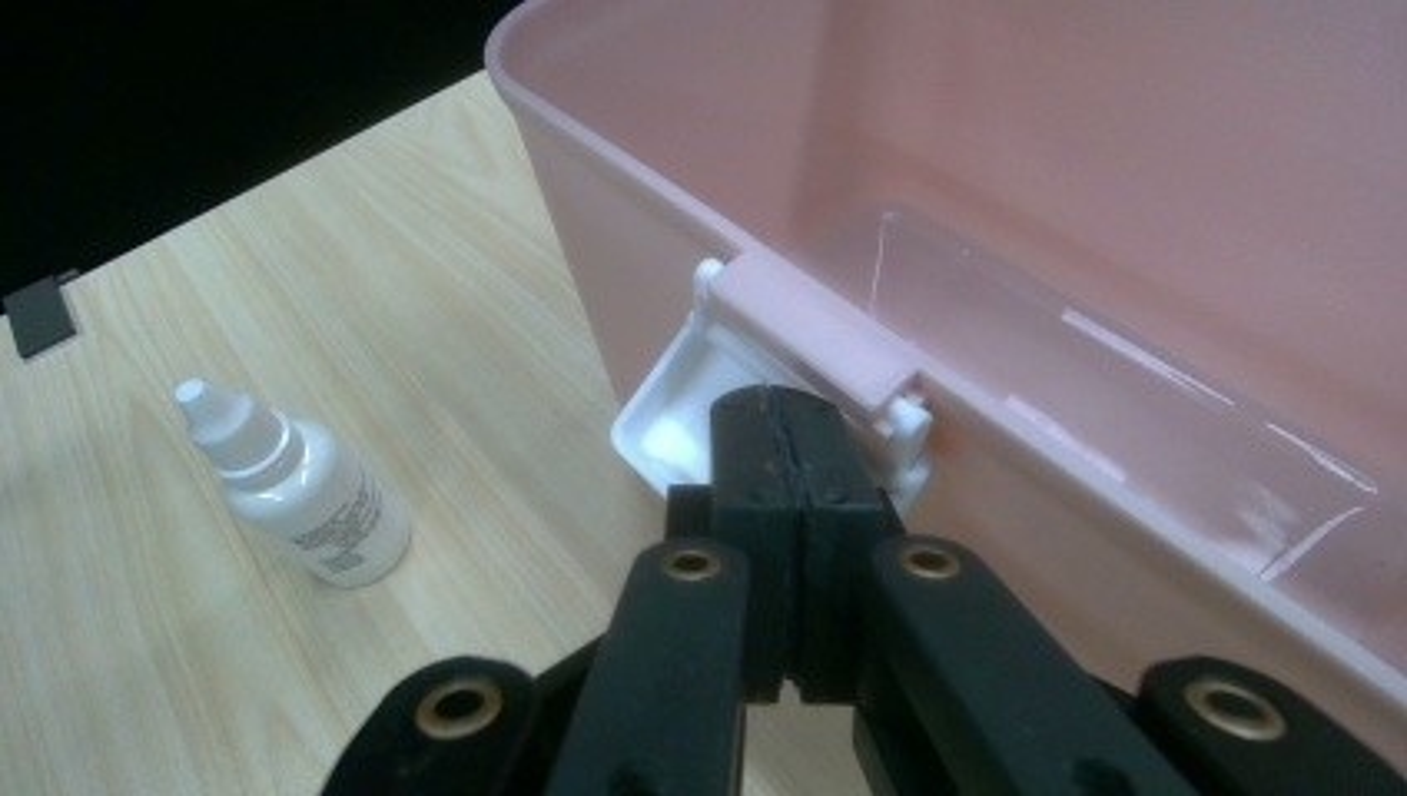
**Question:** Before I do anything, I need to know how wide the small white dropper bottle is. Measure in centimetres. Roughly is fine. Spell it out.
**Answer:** Three centimetres

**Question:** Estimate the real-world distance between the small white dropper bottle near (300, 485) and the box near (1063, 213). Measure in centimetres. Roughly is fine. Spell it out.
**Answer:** Twenty-six centimetres

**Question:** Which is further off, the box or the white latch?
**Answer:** The box

